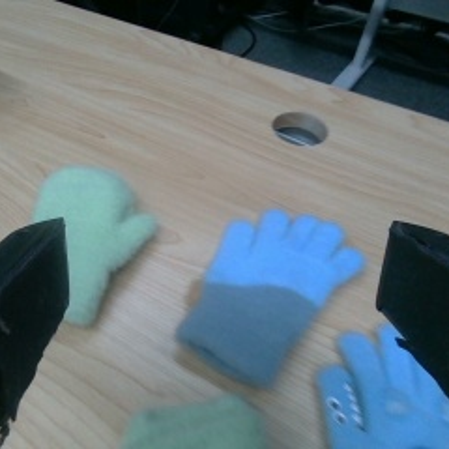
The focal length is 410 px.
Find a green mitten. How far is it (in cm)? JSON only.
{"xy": [214, 425], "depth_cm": 18.2}
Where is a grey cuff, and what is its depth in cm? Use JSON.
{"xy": [246, 324], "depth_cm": 22.3}
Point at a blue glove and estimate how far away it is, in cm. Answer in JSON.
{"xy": [281, 266], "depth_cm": 25.5}
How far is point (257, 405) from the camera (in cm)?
21.2
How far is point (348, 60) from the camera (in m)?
1.685
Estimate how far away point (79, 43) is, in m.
0.461
